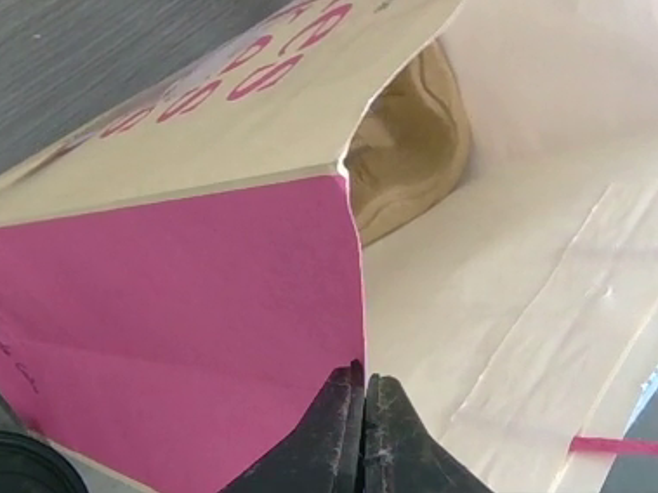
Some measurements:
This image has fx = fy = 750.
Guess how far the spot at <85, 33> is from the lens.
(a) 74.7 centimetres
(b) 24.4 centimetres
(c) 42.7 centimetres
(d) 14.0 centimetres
c
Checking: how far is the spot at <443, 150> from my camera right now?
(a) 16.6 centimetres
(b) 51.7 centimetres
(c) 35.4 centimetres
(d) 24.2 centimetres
c
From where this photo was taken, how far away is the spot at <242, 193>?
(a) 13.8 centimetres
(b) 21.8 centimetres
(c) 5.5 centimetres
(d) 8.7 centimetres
a
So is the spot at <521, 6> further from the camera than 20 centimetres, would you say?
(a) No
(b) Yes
b
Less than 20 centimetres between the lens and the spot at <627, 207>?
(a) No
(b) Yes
a
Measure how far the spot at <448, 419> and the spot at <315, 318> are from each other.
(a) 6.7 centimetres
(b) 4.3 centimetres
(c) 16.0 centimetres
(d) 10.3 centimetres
d
